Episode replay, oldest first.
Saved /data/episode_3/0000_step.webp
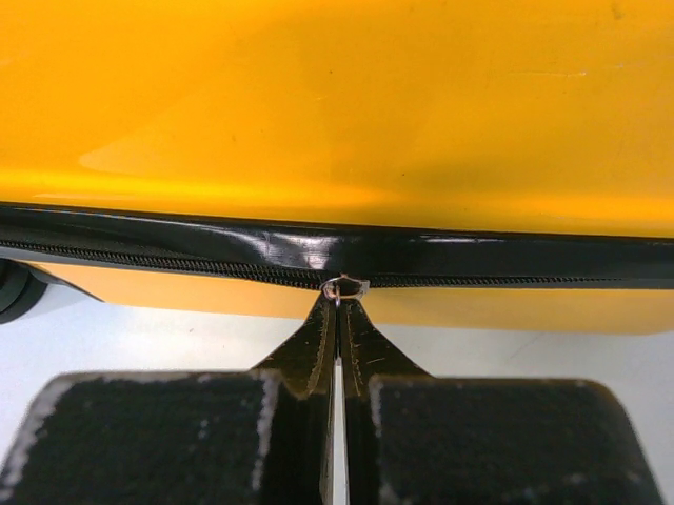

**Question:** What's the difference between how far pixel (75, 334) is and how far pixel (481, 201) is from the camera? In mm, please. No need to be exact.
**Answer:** Looks like 132 millimeters.

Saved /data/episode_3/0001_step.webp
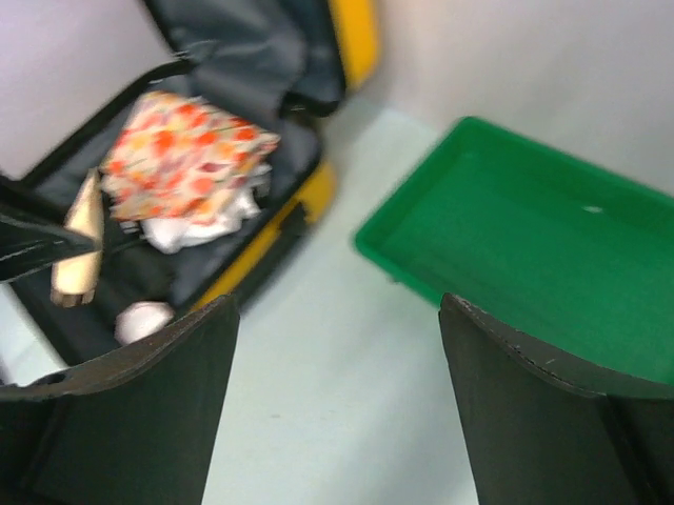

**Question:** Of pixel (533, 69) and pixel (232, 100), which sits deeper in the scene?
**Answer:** The more distant is pixel (232, 100).

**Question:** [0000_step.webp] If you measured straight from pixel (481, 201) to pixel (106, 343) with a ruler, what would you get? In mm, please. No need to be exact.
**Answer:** Straight line: 237 millimeters.

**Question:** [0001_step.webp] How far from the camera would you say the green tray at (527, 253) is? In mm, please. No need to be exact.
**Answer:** About 501 millimeters.

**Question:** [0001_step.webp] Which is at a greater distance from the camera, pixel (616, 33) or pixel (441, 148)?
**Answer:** Looks like pixel (441, 148).

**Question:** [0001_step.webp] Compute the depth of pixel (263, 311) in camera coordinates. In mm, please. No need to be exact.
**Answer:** Somewhere near 554 millimeters.

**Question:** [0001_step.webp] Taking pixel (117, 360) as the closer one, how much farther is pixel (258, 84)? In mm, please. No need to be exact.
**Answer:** 503 millimeters behind.

